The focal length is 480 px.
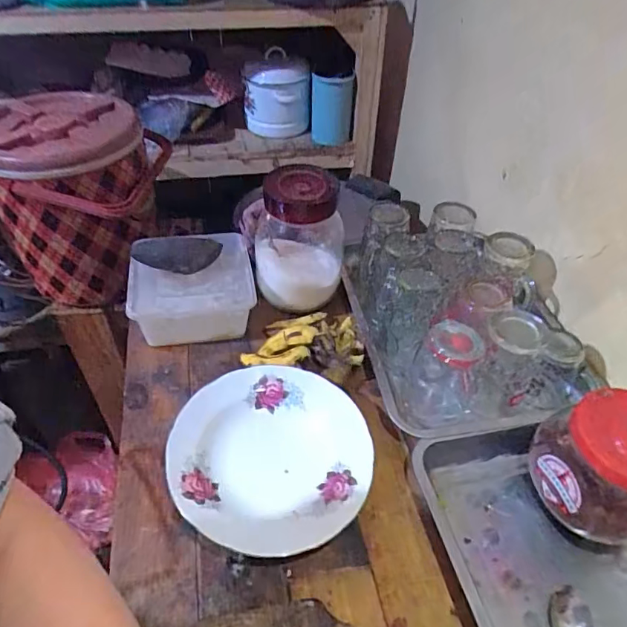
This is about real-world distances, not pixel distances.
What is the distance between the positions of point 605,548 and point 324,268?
1.612ft

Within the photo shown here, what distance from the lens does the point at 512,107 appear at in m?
1.271

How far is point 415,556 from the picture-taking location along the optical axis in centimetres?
51.4

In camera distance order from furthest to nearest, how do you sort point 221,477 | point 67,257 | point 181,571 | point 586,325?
point 67,257
point 586,325
point 221,477
point 181,571

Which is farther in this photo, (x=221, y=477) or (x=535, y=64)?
(x=535, y=64)

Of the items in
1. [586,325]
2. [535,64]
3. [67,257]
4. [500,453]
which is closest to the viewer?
[500,453]

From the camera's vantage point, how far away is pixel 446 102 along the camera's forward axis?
132.8 centimetres

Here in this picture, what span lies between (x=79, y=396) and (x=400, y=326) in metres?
1.239

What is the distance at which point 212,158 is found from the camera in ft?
3.776

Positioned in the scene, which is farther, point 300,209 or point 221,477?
point 300,209

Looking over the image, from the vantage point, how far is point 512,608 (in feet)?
1.570

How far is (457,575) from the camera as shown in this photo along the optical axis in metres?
0.500

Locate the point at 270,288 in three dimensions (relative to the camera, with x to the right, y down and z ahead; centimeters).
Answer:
(-6.4, -3.7, 69.7)

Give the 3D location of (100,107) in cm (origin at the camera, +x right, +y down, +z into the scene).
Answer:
(-35.6, -34.5, 78.6)

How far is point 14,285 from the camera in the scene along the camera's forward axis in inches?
48.07

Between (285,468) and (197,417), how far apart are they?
11.9 cm

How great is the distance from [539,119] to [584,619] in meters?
1.096

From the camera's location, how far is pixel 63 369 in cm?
146.5

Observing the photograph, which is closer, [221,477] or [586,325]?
[221,477]

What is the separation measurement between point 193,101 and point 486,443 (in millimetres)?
972

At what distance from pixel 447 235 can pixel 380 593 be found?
1.591 ft

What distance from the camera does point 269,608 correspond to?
1.487ft

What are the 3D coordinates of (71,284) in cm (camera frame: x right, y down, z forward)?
(-43.0, -5.3, 84.4)
